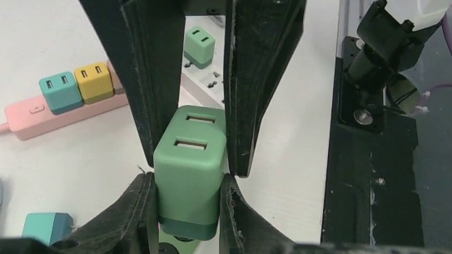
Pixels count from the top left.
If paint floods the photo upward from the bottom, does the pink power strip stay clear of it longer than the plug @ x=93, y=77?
no

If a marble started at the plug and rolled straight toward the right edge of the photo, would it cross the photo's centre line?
yes

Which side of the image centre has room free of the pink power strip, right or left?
right

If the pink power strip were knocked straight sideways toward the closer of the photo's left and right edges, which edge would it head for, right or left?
left

